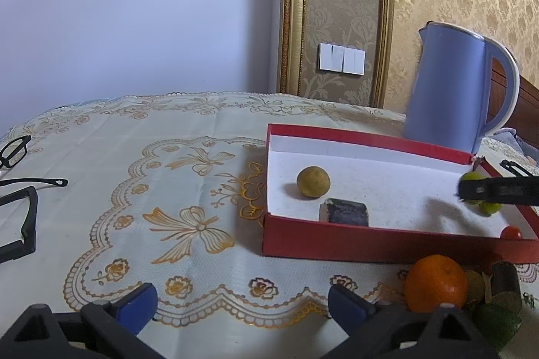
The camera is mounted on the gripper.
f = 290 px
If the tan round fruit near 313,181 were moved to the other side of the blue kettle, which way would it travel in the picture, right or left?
Right.
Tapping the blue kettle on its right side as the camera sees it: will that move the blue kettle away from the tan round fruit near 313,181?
No.
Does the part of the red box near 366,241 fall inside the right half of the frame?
Yes.
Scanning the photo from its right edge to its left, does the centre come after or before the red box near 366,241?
After.
